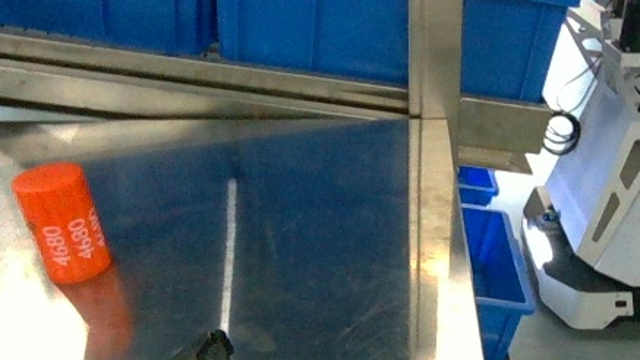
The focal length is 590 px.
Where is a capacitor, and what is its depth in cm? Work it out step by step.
Location: (51, 192)
Edge pixels: (42, 165), (89, 279)
Apparent span = √((89 − 42)² + (279 − 165)²) = 123 px
Real span ≈ 9.3 cm
Distance from the camera = focal length × real span ÷ apparent span = 590 × 9.3 ÷ 123 = 44.6 cm
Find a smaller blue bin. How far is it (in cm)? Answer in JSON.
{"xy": [497, 262], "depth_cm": 129.3}
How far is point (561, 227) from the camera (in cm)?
173.8
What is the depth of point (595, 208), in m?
1.49
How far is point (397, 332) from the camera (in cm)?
41.0
